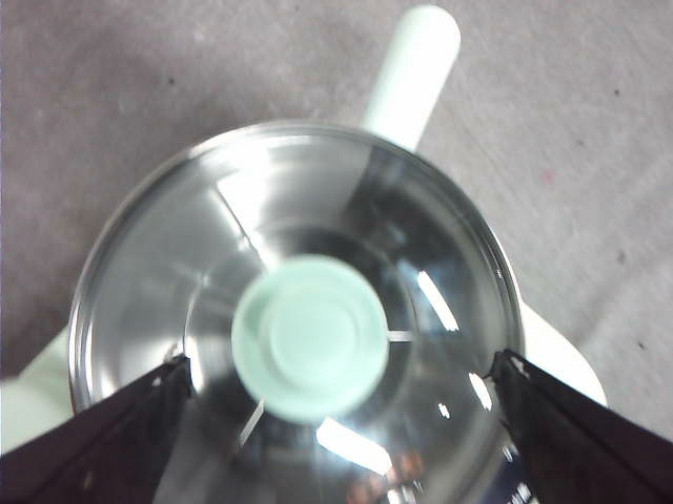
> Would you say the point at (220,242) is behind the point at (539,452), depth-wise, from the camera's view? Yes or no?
yes
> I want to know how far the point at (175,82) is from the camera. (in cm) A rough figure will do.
33 cm
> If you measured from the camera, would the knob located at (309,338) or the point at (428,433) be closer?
the knob located at (309,338)
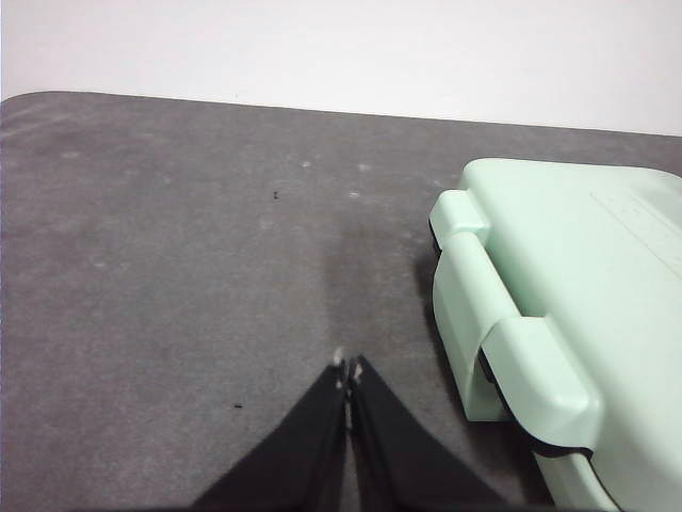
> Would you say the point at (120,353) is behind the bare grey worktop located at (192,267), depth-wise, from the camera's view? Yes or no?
no
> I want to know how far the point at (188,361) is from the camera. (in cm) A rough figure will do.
27 cm
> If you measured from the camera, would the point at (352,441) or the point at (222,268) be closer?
the point at (352,441)
